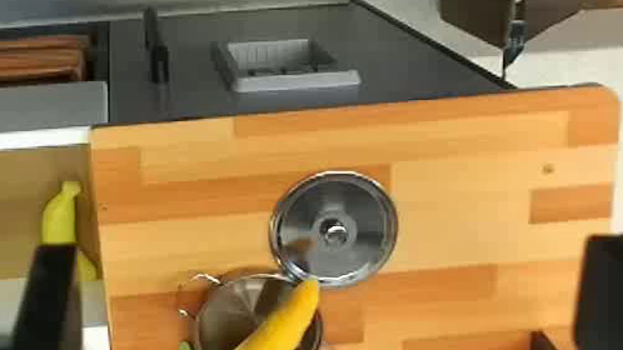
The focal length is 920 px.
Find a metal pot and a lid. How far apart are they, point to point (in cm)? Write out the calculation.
Metal pot: pixel (230, 316), depth ≈ 69.7 cm
Lid: pixel (335, 223), depth ≈ 68.6 cm
Difference in the image plane ≈ 10.6 cm
Depth difference = 69.7 - 68.6 = 1.1 cm
Distance = √(difference in the image plane² + depth difference²) = √(10.6² + 1.1²) = 10.7 cm
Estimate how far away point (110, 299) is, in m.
0.703
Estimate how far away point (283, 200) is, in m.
0.681
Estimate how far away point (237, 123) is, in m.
0.662
